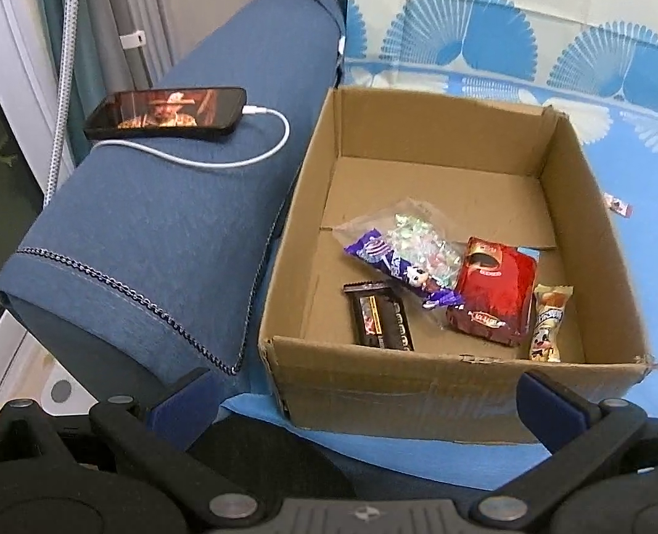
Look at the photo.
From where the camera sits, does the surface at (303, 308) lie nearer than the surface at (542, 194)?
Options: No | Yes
Yes
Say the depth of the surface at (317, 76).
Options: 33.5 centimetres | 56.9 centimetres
56.9 centimetres
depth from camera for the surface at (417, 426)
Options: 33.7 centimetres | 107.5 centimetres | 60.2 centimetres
33.7 centimetres
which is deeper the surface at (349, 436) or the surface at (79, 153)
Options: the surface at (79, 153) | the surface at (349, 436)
the surface at (79, 153)
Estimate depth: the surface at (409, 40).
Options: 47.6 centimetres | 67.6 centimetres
67.6 centimetres
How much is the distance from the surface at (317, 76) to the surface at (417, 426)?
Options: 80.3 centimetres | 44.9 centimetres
44.9 centimetres
